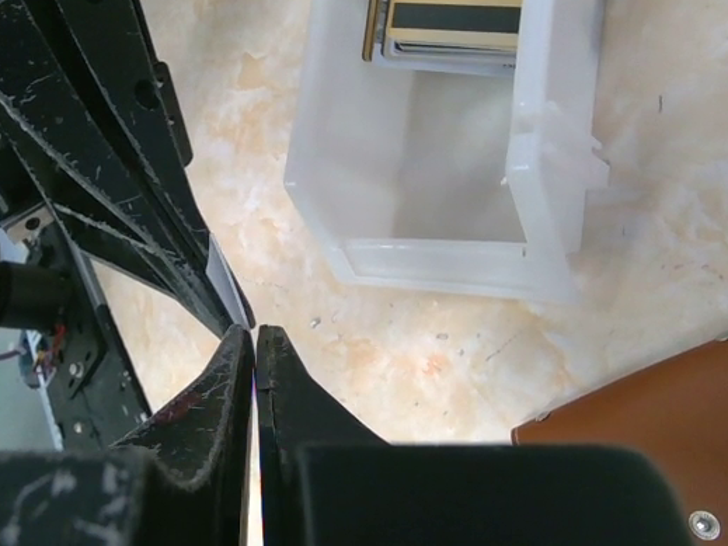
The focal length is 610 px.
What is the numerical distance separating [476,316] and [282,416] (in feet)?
0.740

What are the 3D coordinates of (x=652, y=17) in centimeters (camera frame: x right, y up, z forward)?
(12.2, 11.0, 27.4)

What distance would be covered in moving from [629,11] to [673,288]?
12.3 centimetres

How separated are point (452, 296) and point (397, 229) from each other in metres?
0.051

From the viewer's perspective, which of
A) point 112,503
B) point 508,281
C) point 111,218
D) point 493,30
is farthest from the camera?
point 493,30

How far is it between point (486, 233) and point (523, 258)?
0.062 metres

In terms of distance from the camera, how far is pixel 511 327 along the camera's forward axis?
29.3cm

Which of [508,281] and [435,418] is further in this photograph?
[435,418]

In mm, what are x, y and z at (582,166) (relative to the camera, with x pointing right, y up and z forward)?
(85, 42, 252)

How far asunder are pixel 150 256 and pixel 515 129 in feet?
0.438

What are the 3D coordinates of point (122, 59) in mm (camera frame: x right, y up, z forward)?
(-71, 63, 169)

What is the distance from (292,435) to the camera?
0.082 m

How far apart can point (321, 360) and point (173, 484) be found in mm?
322

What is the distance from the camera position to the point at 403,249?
0.280 metres

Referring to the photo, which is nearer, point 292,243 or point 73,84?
point 73,84

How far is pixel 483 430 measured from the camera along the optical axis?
0.966 feet

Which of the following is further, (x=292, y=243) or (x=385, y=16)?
(x=292, y=243)

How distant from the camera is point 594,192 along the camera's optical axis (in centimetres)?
28.0

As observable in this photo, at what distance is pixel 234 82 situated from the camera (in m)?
0.450

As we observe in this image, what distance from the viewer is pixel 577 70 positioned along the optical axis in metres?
0.256

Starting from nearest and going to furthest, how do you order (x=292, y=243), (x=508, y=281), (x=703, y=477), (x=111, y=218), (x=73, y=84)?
(x=73, y=84) < (x=111, y=218) < (x=703, y=477) < (x=508, y=281) < (x=292, y=243)

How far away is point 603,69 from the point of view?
283mm

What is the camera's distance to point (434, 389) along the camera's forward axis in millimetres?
313
